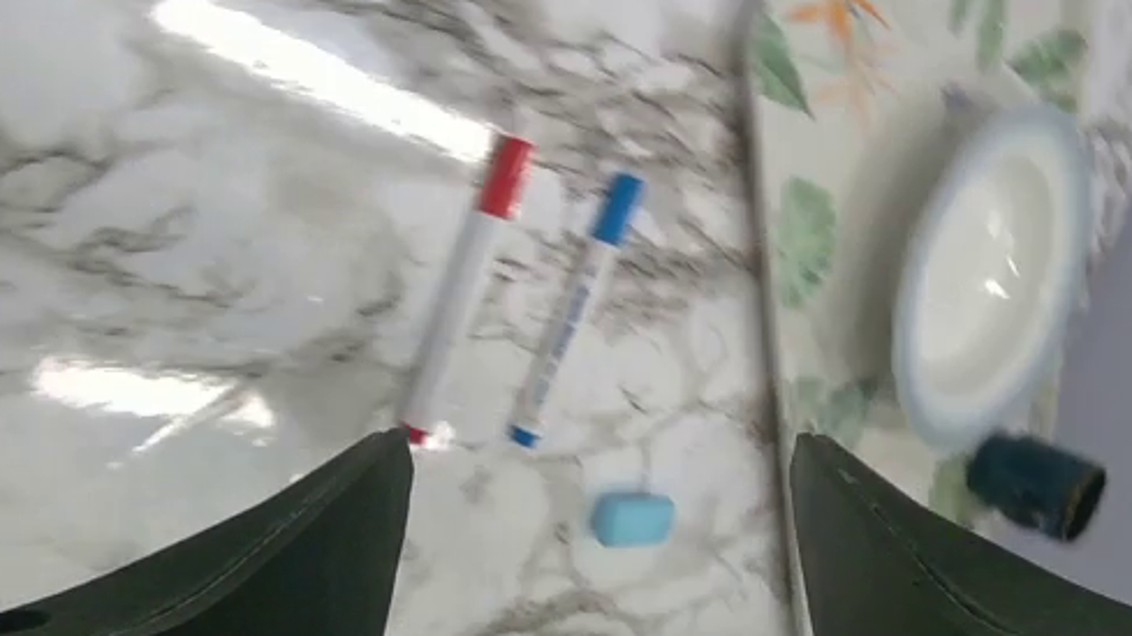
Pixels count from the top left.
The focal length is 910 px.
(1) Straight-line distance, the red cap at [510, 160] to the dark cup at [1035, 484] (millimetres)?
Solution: 476
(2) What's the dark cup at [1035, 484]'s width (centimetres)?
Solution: 6.2
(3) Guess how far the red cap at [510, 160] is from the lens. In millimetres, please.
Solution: 341
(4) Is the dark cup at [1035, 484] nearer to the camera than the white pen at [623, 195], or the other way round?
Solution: white pen
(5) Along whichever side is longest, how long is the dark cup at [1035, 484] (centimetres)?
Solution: 9.6
